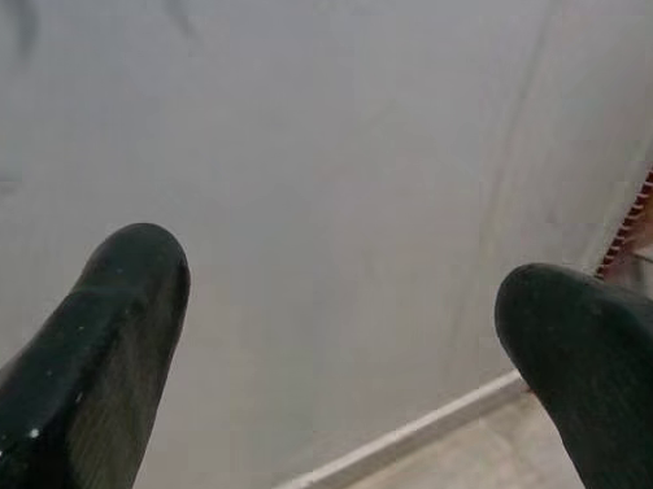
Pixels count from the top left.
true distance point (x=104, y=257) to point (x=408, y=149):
14.2 in
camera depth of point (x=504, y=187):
20.7 in
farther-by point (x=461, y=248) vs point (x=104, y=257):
18.6 in
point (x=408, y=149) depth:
16.7 in
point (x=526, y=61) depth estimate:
16.7 in
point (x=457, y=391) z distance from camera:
32.0 in
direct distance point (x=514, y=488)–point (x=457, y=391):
8.9 in
